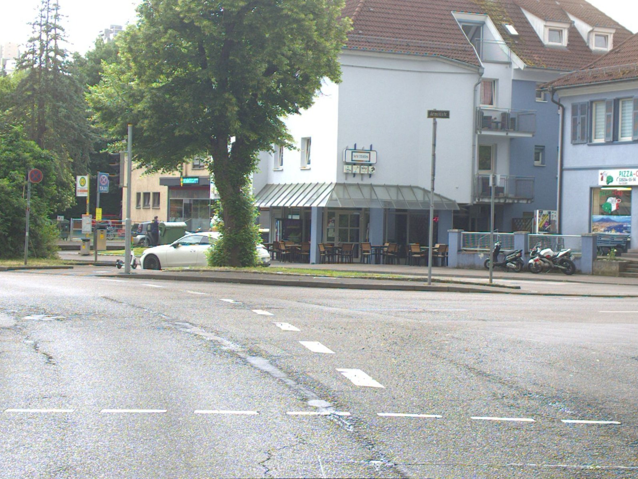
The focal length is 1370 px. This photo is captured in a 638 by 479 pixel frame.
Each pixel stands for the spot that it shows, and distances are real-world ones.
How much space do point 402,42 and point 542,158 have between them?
28.4ft

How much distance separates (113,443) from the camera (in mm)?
9030

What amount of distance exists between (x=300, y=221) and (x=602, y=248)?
1848 cm

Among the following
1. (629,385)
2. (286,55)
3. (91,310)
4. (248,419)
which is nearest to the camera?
(248,419)

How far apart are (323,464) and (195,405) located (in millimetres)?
2720

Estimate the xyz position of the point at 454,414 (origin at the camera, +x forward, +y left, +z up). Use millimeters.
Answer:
(10863, -1080, -1377)

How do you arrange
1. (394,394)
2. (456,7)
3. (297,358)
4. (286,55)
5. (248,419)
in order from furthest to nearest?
(456,7), (286,55), (297,358), (394,394), (248,419)

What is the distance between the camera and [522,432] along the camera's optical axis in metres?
9.97

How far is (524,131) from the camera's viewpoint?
58896mm

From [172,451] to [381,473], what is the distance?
4.64 feet

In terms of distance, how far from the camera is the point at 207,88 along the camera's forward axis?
122ft

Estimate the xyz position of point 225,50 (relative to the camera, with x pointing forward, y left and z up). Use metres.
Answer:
(37.63, 2.59, 5.18)

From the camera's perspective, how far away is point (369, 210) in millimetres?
61109

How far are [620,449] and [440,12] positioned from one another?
172 feet

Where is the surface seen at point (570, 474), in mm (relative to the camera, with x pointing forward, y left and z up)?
(8357, -1533, -1428)

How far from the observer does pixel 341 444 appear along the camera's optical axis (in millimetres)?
9247

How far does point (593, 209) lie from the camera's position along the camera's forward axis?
176ft

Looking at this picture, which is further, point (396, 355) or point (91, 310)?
point (91, 310)

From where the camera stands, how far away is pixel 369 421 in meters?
10.3

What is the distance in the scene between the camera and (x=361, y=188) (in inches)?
2224

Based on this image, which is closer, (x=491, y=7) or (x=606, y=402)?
(x=606, y=402)

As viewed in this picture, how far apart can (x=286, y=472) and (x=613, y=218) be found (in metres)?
46.2

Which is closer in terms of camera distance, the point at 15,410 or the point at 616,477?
the point at 616,477
